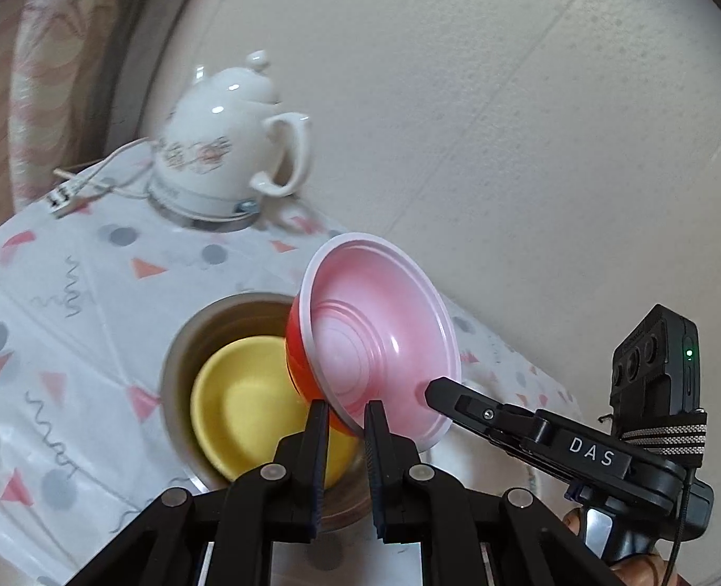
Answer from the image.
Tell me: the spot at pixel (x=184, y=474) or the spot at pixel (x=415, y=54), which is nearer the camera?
the spot at pixel (x=184, y=474)
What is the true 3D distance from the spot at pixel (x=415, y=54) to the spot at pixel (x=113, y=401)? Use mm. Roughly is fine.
482 mm
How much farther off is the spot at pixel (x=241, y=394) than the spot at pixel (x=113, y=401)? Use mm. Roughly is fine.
62 mm
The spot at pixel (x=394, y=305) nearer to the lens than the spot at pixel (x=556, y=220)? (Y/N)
Y
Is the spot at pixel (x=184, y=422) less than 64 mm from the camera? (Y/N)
N
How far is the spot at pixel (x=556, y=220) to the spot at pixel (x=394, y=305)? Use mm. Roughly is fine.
400 mm
